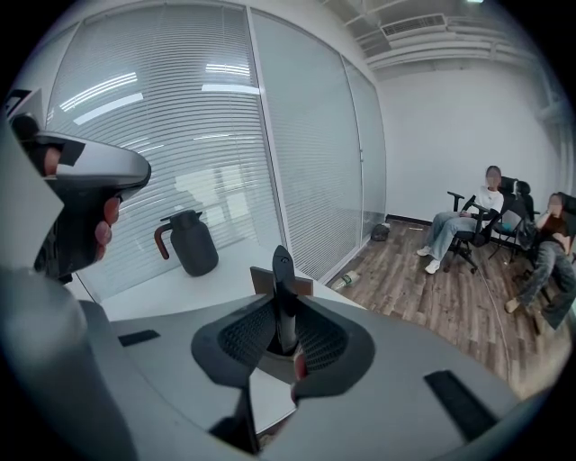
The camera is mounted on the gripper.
[INFO] measured distance the point at column 175, row 141 to the point at column 358, row 157 (millimetres): 1423
[INFO] the point at column 387, row 158 camera distance (millimetres): 1702
[INFO] camera-to-point at column 359, row 128 distance (millimetres): 1095
[INFO] larger camera distance the point at column 382, row 215 or the point at column 329, row 230: point at column 382, row 215
[INFO] distance from camera to the point at column 175, row 141 (millimetres): 393
